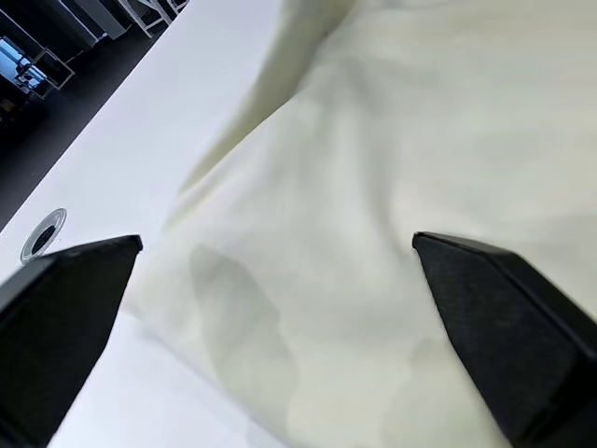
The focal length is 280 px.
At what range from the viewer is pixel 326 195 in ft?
0.406

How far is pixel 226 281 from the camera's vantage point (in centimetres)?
11.9

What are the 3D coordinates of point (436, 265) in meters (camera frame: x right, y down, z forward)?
(0.042, 0.009, 0.084)

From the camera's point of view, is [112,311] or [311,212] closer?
[112,311]

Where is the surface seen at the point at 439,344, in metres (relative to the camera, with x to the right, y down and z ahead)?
(0.044, 0.033, 0.086)

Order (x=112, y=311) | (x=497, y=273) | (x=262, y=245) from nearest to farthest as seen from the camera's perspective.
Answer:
(x=497, y=273)
(x=112, y=311)
(x=262, y=245)

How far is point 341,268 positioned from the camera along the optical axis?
0.106 meters

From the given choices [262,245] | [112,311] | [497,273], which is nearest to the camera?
[497,273]

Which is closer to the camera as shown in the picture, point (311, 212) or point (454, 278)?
point (454, 278)

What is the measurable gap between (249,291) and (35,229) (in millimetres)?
324

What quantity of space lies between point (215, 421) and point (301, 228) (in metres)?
0.079

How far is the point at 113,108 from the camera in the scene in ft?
1.253

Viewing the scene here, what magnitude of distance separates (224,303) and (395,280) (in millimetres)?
67

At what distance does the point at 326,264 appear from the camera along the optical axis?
10.9cm

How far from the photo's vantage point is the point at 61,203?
30.6 cm

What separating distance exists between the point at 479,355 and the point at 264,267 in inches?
2.98

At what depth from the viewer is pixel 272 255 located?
116 millimetres

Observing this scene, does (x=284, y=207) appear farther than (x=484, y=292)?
Yes

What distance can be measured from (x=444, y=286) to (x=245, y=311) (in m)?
0.071

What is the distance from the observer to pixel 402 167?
12.0 centimetres

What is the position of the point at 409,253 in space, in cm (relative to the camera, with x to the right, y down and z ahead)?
(4.1, 0.6, 10.1)

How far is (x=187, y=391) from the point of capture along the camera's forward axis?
11.3cm
